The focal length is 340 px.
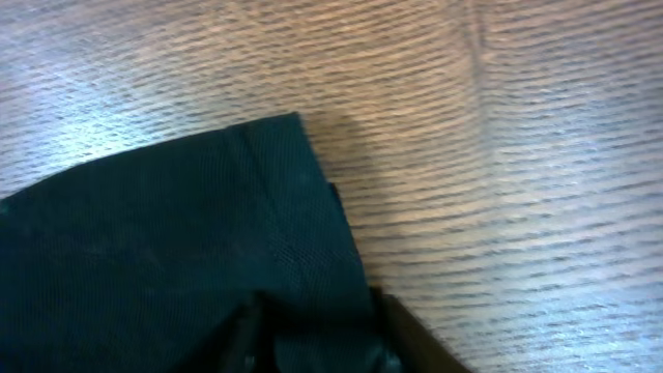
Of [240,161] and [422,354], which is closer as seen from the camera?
[422,354]

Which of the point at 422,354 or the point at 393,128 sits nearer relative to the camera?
the point at 422,354

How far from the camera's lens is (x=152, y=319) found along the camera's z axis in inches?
3.94

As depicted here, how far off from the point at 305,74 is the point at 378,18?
2.4 cm

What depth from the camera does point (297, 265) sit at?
0.092 meters

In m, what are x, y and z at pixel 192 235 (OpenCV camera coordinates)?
(-0.039, 0.014, 0.095)

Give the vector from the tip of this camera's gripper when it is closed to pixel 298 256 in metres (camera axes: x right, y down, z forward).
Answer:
(-0.008, -0.016, -0.003)

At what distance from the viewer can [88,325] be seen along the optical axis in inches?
4.01

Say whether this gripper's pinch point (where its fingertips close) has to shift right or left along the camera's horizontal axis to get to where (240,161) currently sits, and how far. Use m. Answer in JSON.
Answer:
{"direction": "left", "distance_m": 0.023}

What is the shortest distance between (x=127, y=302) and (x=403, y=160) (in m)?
0.091

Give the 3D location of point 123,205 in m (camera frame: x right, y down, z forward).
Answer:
(-0.059, 0.006, 0.096)

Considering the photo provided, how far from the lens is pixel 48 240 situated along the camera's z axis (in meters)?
0.099

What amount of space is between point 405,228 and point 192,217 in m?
0.060

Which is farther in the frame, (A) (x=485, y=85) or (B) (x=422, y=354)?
(A) (x=485, y=85)

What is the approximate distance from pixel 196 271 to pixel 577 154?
11.0cm

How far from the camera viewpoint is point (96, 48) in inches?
3.76

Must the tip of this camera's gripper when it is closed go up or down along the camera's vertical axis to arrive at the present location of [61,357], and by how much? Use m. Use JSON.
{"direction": "down", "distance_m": 0.019}

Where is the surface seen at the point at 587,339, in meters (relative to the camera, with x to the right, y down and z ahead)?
(0.074, 0.044, 0.095)

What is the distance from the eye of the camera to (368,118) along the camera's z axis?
9.2 centimetres

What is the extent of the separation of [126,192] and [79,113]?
1.11 inches

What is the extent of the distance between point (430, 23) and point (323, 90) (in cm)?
3.3

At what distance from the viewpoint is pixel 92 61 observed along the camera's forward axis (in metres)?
0.096

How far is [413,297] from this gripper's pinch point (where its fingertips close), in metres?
0.025

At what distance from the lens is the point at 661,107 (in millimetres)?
87

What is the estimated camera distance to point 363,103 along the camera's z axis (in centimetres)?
9.2
